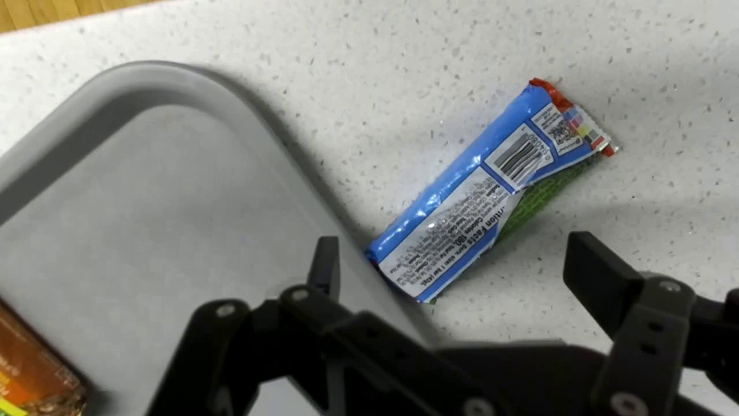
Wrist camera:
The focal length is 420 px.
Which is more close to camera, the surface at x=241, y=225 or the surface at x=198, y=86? It's the surface at x=198, y=86.
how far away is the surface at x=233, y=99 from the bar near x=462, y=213 It comes to 0.115 metres.
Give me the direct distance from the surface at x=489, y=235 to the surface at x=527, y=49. Around 0.086 metres, point to point.
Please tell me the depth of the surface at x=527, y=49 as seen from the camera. It's roughly 0.188 metres from the lens.
